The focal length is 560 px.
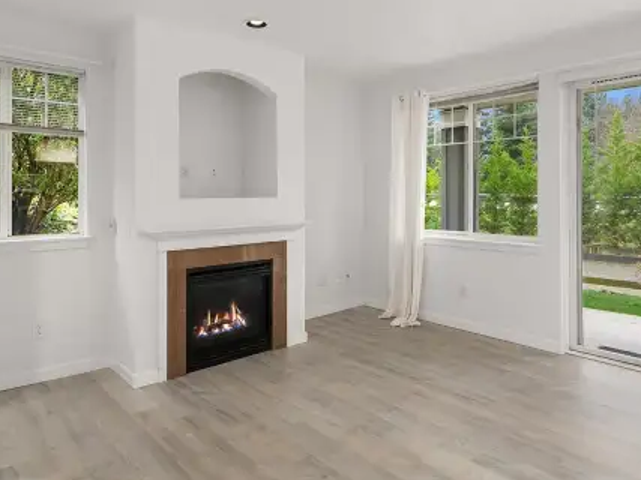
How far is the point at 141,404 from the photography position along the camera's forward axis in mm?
3742

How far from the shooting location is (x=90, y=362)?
444cm

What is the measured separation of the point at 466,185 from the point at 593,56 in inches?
66.6

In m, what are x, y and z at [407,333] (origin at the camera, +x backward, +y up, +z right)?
(-5.56, -0.94, 0.87)

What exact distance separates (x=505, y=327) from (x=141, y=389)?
131 inches

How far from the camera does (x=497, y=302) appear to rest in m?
5.38

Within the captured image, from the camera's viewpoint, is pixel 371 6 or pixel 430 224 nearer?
pixel 371 6

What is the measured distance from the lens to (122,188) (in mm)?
4267

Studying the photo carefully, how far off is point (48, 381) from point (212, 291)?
1.38 meters

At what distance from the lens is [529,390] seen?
12.9 feet

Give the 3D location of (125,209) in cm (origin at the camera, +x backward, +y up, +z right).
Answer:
(-423, 23, -147)

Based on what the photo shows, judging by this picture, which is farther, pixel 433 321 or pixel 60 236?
pixel 433 321

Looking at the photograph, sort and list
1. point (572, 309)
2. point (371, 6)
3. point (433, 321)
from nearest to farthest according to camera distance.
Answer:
point (371, 6)
point (572, 309)
point (433, 321)

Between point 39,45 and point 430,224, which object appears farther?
point 430,224

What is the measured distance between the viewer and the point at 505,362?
462cm

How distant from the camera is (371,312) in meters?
6.43

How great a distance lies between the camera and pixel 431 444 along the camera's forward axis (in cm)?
310

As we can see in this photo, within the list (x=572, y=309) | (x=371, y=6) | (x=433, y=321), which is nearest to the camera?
(x=371, y=6)

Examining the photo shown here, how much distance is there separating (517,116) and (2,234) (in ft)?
14.7

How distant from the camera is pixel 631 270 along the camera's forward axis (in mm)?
4480

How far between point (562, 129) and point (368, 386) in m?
2.77

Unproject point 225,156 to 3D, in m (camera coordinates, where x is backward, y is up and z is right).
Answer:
(-5.31, 0.78, -0.89)

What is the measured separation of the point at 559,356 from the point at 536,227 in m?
1.18
